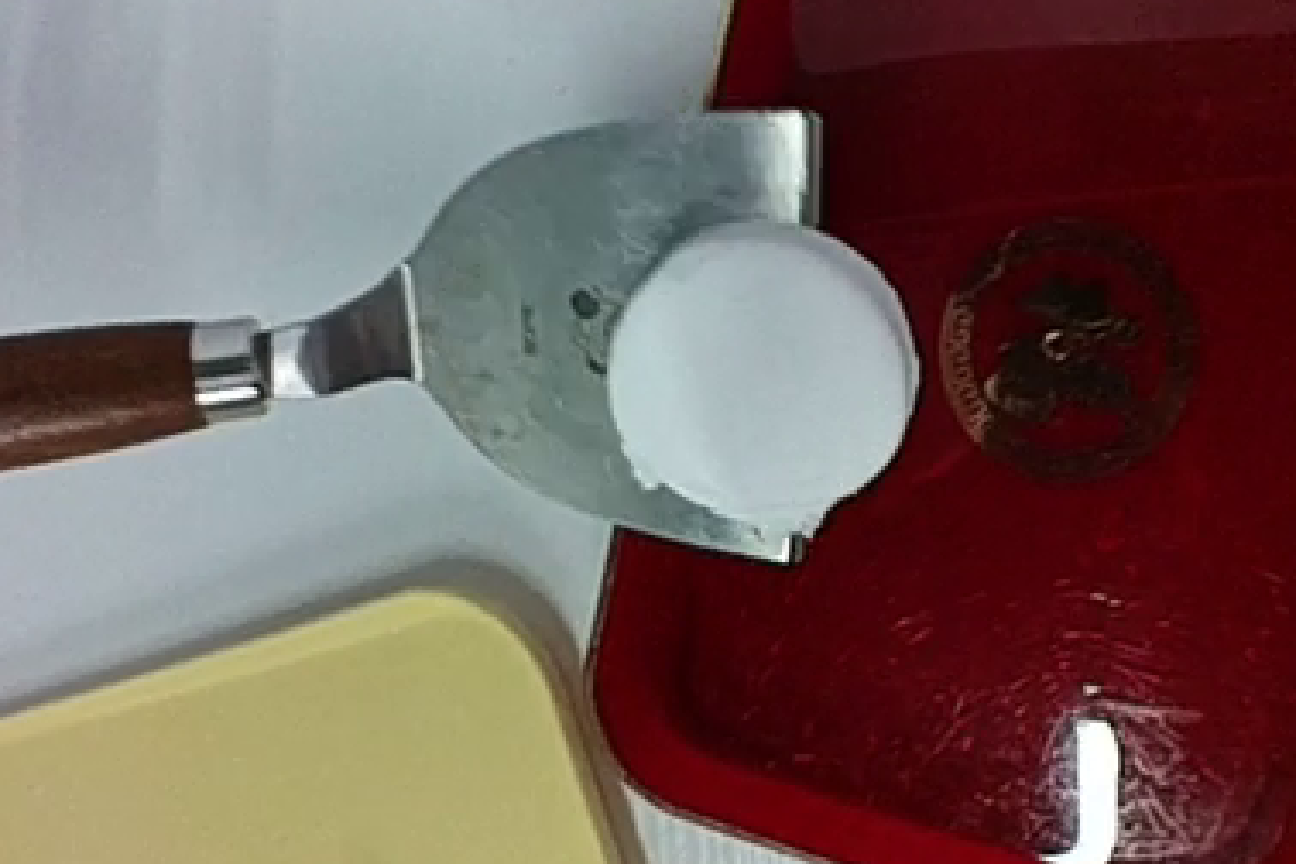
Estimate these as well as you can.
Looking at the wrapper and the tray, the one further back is the tray.
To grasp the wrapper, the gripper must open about 0.051 metres.
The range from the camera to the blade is 0.208 metres.
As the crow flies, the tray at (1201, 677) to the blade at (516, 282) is 0.163 metres.
